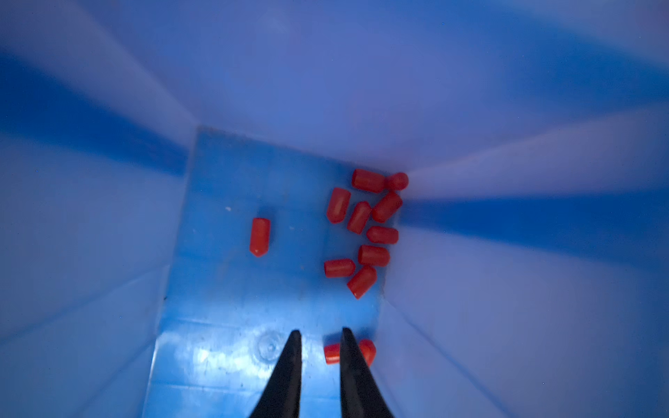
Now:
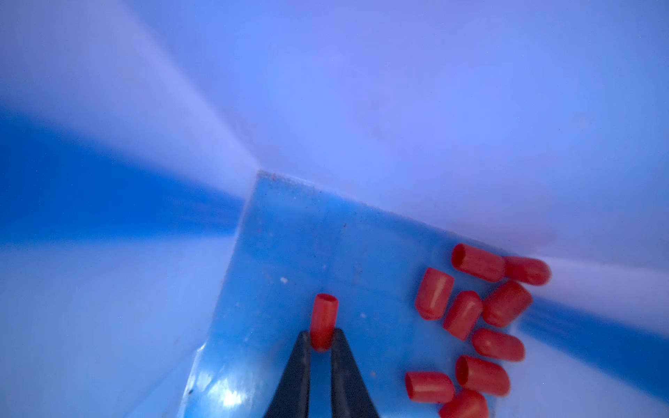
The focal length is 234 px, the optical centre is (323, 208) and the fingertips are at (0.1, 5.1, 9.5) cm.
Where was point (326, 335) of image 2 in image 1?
[264, 244]
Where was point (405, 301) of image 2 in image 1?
[320, 214]
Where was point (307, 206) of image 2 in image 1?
[241, 150]
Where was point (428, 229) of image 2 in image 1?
[333, 161]
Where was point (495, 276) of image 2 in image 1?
[378, 188]
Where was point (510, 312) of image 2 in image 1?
[388, 210]
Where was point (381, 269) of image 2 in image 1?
[300, 193]
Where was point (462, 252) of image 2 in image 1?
[355, 174]
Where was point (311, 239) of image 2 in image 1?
[246, 175]
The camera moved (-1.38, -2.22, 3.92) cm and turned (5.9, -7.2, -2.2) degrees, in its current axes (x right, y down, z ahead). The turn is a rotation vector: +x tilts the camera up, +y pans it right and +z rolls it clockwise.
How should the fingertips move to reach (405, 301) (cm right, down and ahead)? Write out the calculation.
Match in image 1: (320, 214)
Lens distortion: small, but non-square pixels can throw off triangulation
Estimated depth ≈ 10.4 cm
Right of the camera ≈ 3.6 cm
Down from the camera ≈ 3.9 cm
From the fingertips = (right, down, depth) - fingertips = (3.6, 3.9, 10.4) - (0.1, 5.1, 9.5) = (3.5, -1.2, 0.9) cm
Between the fingers? maybe
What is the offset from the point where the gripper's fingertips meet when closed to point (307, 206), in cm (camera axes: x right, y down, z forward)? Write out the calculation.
Match in image 1: (241, 150)
Lens distortion: small, but non-square pixels can throw off triangulation
Estimated depth ≈ 10.7 cm
Right of the camera = (x - centre x) × depth / focal length = (307 - 323) × 10.7 / 234 = -0.7 cm
Down from the camera = (y - centre y) × depth / focal length = (206 - 208) × 10.7 / 234 = -0.1 cm
From the fingertips = (right, down, depth) - fingertips = (-0.7, -0.1, 10.7) - (0.1, 5.1, 9.5) = (-0.8, -5.2, 1.2) cm
Between the fingers? no
